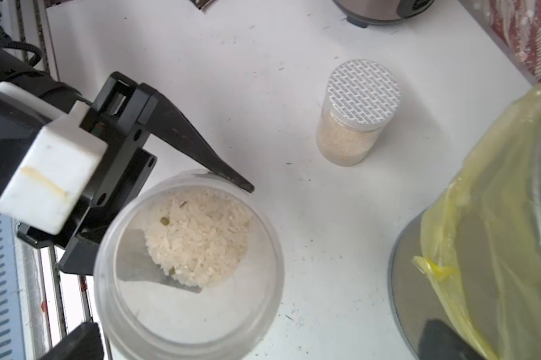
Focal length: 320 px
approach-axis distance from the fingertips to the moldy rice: 8.4 cm
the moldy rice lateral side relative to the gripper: left
